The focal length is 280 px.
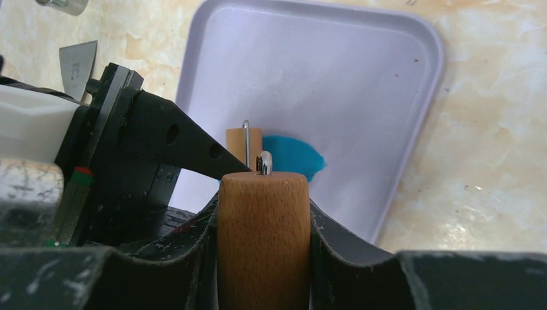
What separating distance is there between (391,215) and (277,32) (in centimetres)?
17.6

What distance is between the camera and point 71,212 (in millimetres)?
90

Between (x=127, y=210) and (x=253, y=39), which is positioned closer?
(x=127, y=210)

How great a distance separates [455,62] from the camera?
182mm

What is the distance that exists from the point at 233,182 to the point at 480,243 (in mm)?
184

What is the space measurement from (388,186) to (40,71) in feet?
1.721

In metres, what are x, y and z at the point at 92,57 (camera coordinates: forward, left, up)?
(0.362, 0.238, 0.130)

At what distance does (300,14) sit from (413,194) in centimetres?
16.7

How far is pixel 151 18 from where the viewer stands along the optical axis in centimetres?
31.0

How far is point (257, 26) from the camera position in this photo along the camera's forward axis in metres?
0.249

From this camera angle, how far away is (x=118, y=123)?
0.094 meters

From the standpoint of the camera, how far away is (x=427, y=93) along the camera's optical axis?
18.9 centimetres

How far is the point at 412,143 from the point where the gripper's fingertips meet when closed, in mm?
116

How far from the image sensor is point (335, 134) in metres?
0.222

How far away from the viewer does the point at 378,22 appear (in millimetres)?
201

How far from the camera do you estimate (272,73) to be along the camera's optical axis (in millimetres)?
244

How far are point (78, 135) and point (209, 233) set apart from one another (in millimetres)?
53

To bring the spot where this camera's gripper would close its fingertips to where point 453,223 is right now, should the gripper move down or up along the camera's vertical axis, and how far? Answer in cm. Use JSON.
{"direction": "down", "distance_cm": 2.5}

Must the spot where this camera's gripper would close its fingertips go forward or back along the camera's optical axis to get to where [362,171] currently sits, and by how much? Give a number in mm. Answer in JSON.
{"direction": "forward", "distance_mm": 65}

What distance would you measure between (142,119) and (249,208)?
0.050 metres

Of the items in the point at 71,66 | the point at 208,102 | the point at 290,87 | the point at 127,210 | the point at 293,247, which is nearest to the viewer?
the point at 293,247

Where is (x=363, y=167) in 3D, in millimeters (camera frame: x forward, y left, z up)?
(214, -69, -8)

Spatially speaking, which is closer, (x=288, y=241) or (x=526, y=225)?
(x=288, y=241)

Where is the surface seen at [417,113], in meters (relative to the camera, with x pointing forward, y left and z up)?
(0.194, -0.100, 0.030)

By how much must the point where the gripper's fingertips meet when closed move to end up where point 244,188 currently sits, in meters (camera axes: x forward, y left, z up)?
(-0.062, 0.005, 0.011)

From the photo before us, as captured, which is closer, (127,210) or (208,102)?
(127,210)

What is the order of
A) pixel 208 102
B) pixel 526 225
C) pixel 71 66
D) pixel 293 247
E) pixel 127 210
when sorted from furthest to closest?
pixel 71 66 → pixel 208 102 → pixel 526 225 → pixel 127 210 → pixel 293 247
